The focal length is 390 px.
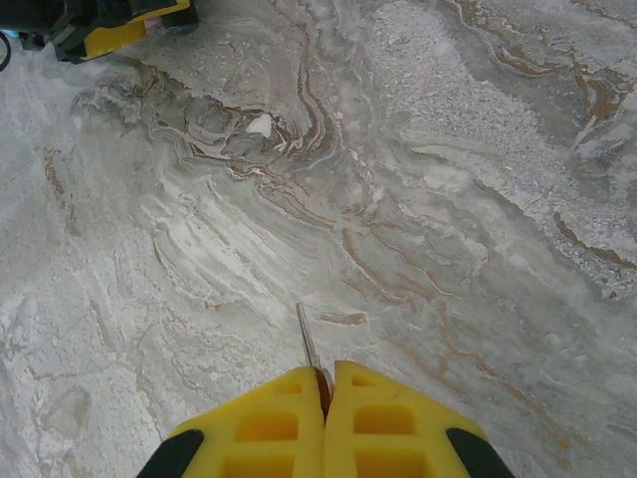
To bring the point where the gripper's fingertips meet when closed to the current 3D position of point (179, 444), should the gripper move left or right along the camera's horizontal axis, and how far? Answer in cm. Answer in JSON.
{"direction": "left", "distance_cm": 2.3}

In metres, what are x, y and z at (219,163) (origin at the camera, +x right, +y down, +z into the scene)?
(-0.070, -0.053, 0.271)

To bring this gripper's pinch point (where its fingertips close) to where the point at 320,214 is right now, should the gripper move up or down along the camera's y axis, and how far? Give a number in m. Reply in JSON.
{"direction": "up", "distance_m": 0.050}

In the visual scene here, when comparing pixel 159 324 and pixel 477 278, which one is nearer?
pixel 477 278

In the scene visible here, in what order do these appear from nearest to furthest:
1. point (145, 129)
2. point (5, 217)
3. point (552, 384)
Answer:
point (552, 384)
point (145, 129)
point (5, 217)

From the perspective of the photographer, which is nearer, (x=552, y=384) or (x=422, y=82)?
(x=552, y=384)

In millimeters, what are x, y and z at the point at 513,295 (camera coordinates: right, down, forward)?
(88, 25, 176)

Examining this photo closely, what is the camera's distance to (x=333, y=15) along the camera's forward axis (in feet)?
0.941

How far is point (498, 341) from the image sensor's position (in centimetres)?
17.1

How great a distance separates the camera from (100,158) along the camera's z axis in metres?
0.321

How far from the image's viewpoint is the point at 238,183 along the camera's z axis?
25.8cm

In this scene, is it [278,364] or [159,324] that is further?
[159,324]

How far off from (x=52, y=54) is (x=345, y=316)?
0.448 meters

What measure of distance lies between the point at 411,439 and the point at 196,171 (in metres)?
0.251

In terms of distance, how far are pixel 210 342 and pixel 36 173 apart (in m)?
0.258

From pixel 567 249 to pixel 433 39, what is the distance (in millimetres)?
155

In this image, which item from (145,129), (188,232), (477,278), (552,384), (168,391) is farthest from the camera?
(145,129)

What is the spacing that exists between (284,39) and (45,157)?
0.242 metres

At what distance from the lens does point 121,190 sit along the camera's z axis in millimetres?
297

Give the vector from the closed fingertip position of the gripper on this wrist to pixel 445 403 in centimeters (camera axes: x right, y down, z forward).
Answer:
(5.4, 3.7, 7.6)

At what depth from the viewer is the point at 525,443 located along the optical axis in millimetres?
155

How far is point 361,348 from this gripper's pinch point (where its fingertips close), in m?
0.101

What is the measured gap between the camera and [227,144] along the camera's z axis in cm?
27.6

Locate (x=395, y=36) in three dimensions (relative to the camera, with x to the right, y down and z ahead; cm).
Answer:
(5.1, -13.6, 25.8)

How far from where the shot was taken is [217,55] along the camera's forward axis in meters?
0.318

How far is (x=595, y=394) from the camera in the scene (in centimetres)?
15.3

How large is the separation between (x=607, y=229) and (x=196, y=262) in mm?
221
